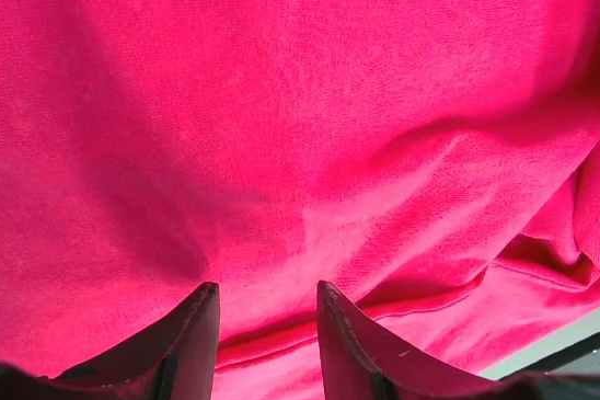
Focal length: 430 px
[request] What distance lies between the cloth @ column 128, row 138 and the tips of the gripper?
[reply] 70 millimeters.
